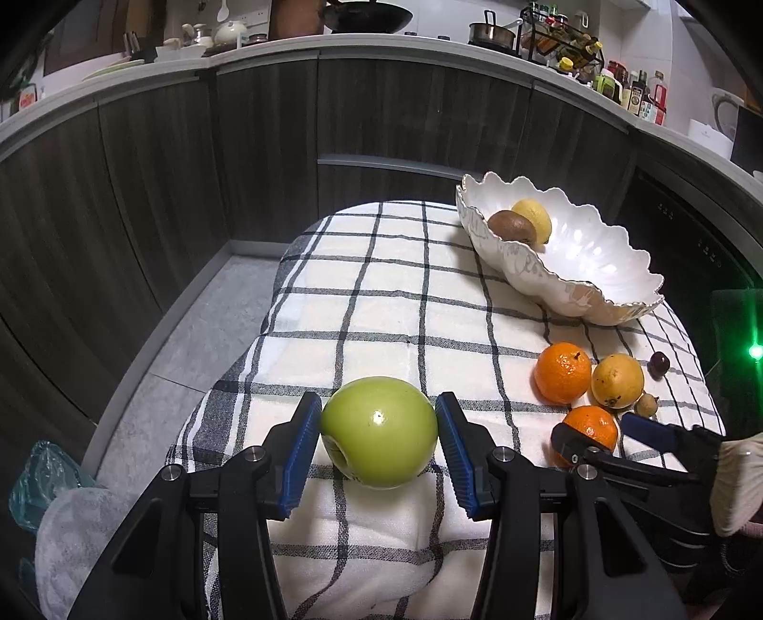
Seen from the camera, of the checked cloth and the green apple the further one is the checked cloth.
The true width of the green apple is 4.4 cm.
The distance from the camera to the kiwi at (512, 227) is 28.1 cm.
